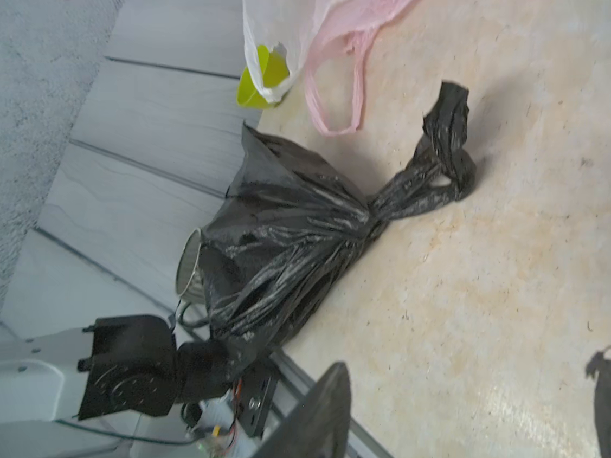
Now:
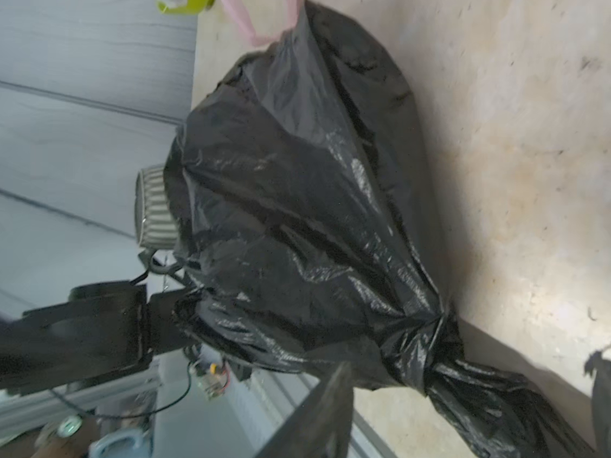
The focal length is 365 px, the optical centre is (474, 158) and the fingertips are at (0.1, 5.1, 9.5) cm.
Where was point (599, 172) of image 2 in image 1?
[593, 229]
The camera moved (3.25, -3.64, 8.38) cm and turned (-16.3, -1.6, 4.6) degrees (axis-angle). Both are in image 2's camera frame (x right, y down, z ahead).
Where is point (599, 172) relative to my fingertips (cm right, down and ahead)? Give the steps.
In image 1: (593, 229)
Lens distortion: small, but non-square pixels can throw off triangulation
Depth ≈ 15.1 cm
Right of the camera = (x - centre x) × depth / focal length = (599 - 474) × 15.1 / 365 = 5.2 cm
Down from the camera = (y - centre y) × depth / focal length = (172 - 158) × 15.1 / 365 = 0.6 cm
From the fingertips = (right, down, depth) - fingertips = (5.2, 0.6, 15.1) - (0.1, 5.1, 9.5) = (5.1, -4.5, 5.6) cm
Between the fingers? no
